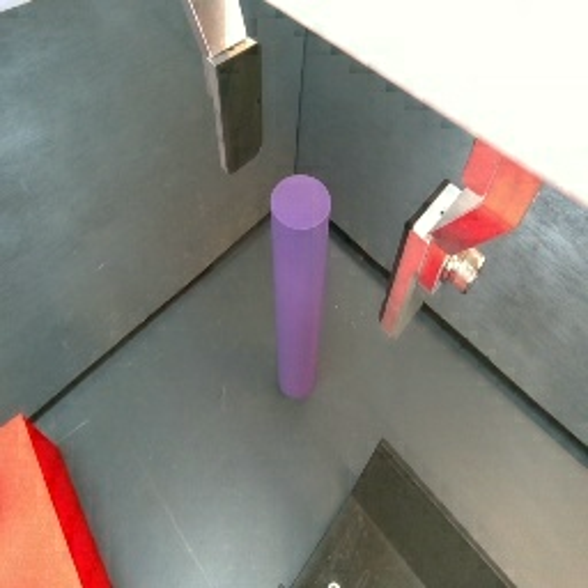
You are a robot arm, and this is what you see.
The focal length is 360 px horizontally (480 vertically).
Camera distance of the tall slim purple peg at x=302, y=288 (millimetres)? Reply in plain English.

211 mm or so.

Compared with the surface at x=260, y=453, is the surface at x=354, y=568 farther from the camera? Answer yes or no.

No

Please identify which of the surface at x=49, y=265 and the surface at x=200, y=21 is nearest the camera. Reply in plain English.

Closer: the surface at x=200, y=21

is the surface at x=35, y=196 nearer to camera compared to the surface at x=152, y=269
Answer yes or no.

Yes

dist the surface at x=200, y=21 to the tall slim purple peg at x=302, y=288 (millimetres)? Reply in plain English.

About 121 mm.

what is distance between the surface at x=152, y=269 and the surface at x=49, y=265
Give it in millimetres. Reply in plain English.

Around 81 mm.

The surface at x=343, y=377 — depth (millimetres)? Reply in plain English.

Maybe 311 mm.

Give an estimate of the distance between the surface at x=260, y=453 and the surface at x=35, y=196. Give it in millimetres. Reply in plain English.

Best guess: 234 mm.

